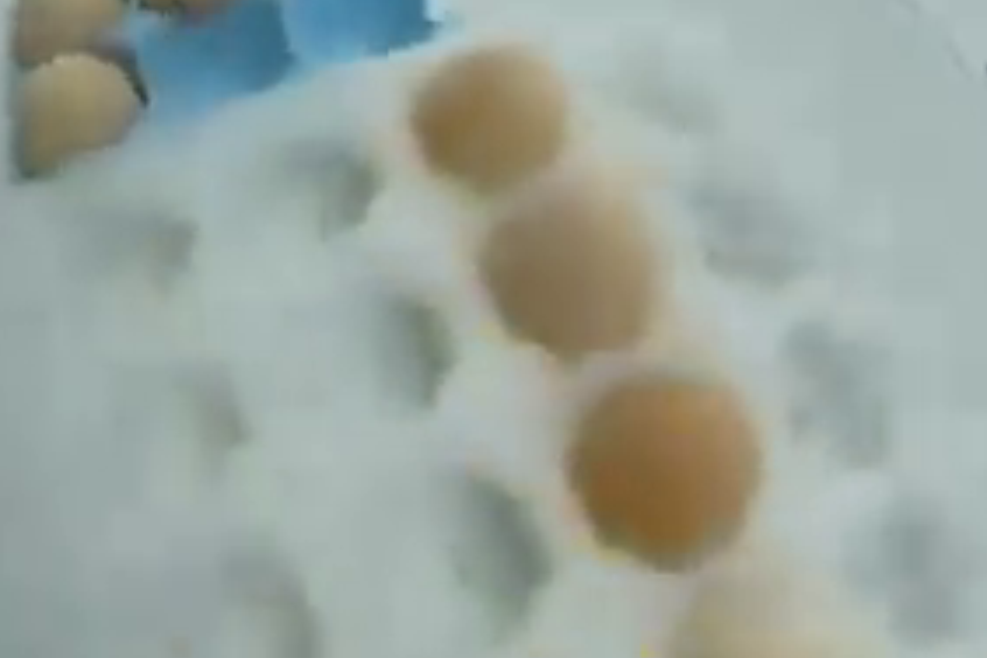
Does the tan egg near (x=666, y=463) measure over 8 cm across?
Options: No | Yes
No
To be horizontally centred in the wrist-camera photo, does the tan egg need to move right or left?
Options: left | right
left
